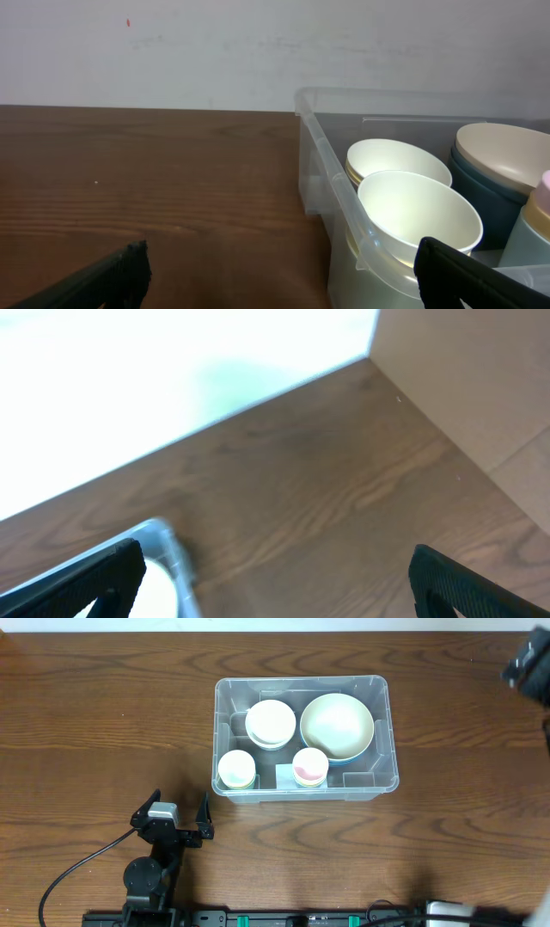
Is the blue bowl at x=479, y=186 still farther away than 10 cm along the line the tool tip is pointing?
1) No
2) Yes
2) Yes
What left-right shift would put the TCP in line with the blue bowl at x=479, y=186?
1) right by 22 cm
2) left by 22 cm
1) right by 22 cm
